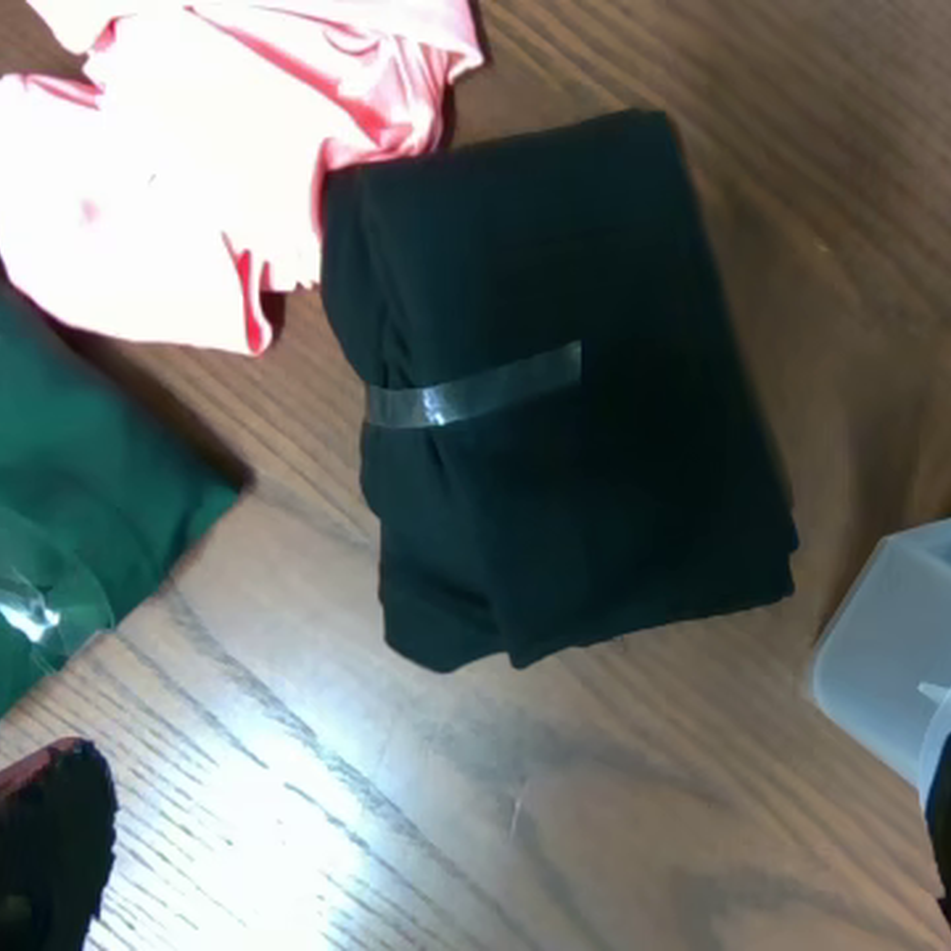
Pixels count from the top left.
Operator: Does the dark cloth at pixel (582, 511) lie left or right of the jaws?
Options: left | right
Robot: right
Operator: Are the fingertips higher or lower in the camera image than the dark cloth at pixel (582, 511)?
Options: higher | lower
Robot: lower
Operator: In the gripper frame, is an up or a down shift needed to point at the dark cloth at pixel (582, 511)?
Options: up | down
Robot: down
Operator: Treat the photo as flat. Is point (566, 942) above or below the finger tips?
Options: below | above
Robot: below
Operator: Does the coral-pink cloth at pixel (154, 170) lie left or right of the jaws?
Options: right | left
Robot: left
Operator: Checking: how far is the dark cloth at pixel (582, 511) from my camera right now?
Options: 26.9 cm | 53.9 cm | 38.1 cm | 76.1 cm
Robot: 26.9 cm
